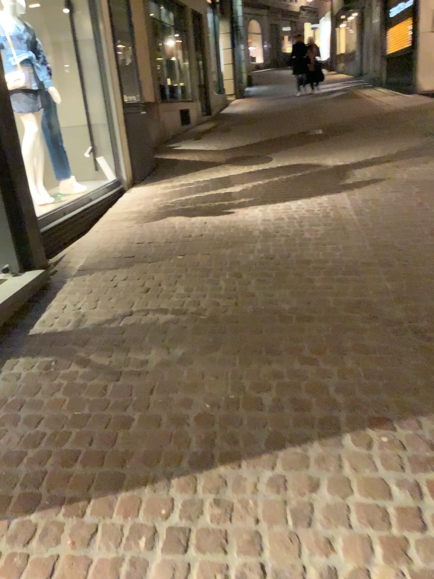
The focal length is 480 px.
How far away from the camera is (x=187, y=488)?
1.66 metres

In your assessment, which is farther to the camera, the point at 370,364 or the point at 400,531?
the point at 370,364

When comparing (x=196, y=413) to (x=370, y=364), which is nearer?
(x=196, y=413)

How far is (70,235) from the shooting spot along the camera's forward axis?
14.5ft

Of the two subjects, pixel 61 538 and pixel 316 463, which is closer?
pixel 61 538

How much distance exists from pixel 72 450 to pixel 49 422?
0.22 meters

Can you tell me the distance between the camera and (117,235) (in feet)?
14.3

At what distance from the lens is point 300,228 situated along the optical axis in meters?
4.15

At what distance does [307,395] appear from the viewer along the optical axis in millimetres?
2066

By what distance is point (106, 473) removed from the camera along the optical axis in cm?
177

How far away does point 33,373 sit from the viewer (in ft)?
7.87

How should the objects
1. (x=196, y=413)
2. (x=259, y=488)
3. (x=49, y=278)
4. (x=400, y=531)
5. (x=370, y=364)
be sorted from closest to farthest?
1. (x=400, y=531)
2. (x=259, y=488)
3. (x=196, y=413)
4. (x=370, y=364)
5. (x=49, y=278)

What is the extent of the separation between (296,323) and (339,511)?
48.4 inches

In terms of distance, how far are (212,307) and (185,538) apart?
5.12 ft

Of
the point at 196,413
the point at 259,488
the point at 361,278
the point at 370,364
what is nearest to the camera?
the point at 259,488

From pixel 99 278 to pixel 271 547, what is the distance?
7.98ft

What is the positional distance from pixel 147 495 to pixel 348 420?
82 centimetres

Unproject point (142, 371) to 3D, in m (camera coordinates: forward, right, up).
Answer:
(2.35, -0.36, -0.43)

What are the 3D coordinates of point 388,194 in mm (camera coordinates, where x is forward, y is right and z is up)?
(4738, 1702, 873)

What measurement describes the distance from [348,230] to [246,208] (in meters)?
1.24

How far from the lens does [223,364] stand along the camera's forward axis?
2344mm

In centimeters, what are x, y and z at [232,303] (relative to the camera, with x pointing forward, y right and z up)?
(294, 10, -12)

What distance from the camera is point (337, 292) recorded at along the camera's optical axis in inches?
117
